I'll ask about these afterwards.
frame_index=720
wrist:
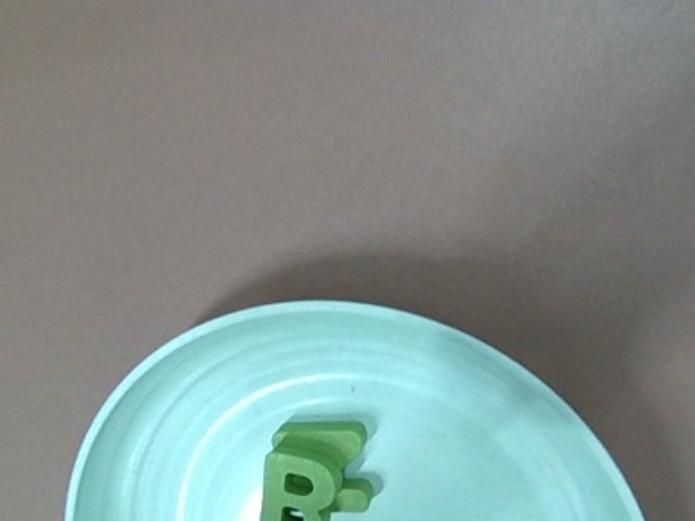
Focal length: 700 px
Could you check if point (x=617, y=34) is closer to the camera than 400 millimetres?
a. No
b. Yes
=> b
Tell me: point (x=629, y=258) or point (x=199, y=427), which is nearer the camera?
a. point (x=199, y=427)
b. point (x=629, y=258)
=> b
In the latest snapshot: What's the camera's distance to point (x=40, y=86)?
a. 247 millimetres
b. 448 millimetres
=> a
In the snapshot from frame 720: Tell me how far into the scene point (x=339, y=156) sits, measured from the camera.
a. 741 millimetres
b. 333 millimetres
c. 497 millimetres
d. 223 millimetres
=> d
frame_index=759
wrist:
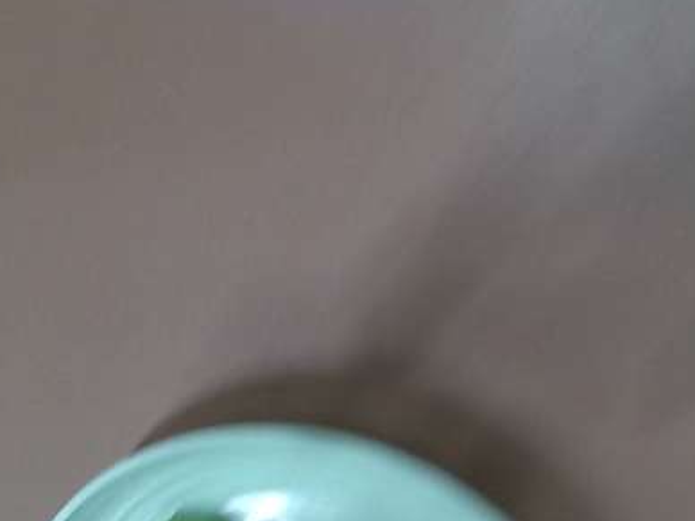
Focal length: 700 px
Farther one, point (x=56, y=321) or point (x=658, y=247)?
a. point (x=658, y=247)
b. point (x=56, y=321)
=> b
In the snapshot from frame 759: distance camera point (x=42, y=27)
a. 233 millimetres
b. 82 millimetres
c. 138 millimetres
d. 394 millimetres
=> a
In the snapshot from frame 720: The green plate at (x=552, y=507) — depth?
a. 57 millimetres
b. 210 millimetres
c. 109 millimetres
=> b
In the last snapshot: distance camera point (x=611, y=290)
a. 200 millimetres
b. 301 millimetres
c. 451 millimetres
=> a
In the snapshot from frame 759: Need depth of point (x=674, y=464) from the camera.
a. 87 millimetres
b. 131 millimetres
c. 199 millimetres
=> c
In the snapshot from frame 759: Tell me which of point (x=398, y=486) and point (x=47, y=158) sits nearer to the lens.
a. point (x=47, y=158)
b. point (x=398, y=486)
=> b
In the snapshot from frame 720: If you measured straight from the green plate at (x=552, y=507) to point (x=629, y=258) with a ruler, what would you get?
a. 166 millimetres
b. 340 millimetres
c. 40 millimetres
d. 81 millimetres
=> d
